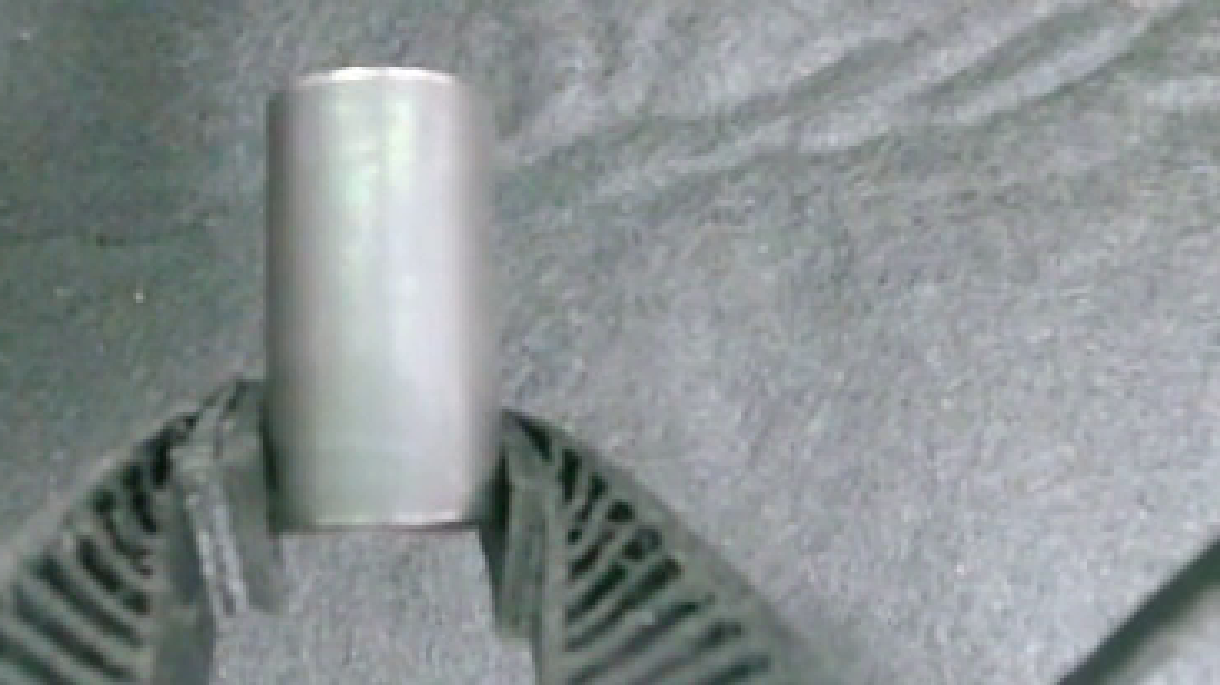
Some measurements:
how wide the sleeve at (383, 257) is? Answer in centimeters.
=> 1.9 cm
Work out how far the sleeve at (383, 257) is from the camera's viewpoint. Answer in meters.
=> 0.126 m
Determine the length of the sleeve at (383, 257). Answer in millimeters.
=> 39 mm
